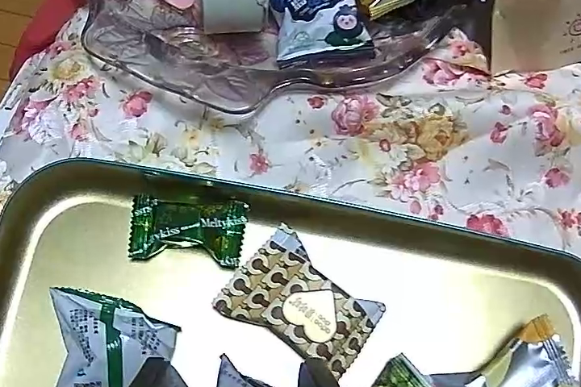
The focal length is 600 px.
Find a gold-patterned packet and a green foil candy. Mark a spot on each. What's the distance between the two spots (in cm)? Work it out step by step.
Gold-patterned packet: at (276, 290), depth ≈ 27.9 cm
Green foil candy: at (213, 225), depth ≈ 29.0 cm
Difference across the image ≈ 4.3 cm
Depth difference = 29.0 − 27.9 = 1.1 cm
Straight-line distance = √(difference across the image² + depth difference²) = √(4.3² + 1.1²) = 4.4 cm
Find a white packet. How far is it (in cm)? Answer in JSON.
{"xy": [110, 338], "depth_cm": 25.3}
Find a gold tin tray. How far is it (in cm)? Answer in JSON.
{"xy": [455, 293], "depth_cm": 28.4}
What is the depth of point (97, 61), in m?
0.321
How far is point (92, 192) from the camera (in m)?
0.306
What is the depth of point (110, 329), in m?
0.255
